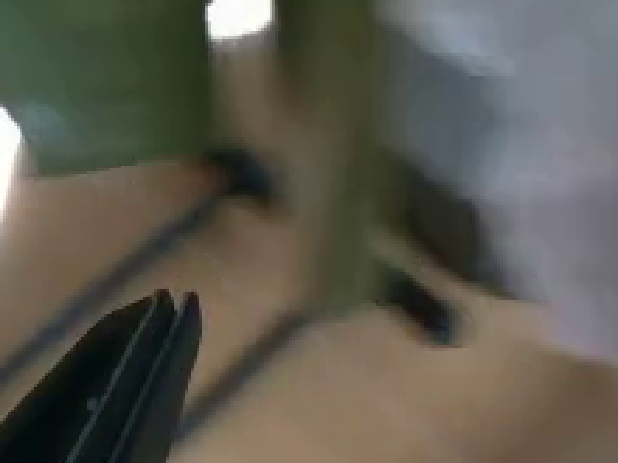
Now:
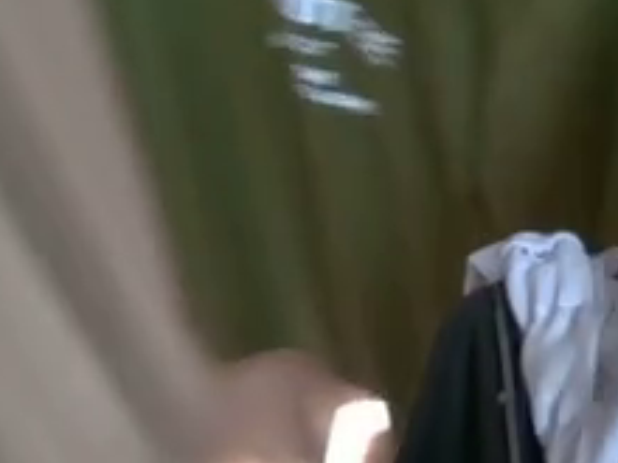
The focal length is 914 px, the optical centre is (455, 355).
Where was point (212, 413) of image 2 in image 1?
out of view
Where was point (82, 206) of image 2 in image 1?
out of view
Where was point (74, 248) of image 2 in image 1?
out of view
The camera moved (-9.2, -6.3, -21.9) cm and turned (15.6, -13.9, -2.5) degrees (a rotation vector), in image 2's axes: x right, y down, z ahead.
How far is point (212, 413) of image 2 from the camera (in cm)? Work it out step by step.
Same point in image 1: out of view, so can't triangulate
Estimated depth ≈ 104.0 cm
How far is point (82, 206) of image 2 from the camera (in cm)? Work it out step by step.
Same point in image 1: out of view, so can't triangulate
Estimated depth ≈ 76.5 cm
